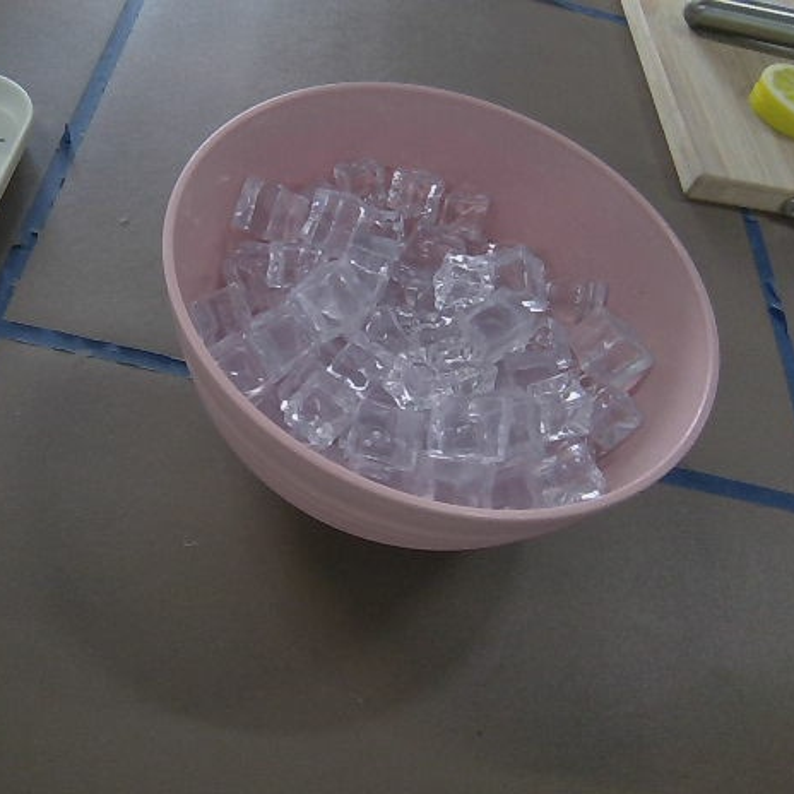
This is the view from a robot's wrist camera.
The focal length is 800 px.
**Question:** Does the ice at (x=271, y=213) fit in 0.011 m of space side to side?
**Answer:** No

